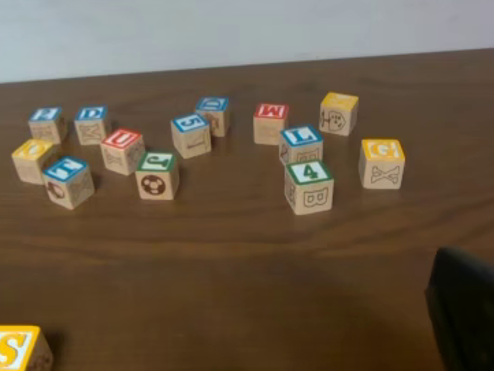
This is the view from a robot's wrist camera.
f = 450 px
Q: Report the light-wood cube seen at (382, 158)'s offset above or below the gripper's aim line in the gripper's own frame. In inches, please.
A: down 3.6
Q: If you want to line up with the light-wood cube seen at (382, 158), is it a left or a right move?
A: right
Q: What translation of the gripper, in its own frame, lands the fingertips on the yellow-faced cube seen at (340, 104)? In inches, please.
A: right 5.7, down 3.2, forward 13.4
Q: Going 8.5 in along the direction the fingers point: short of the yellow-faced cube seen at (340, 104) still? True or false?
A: True.
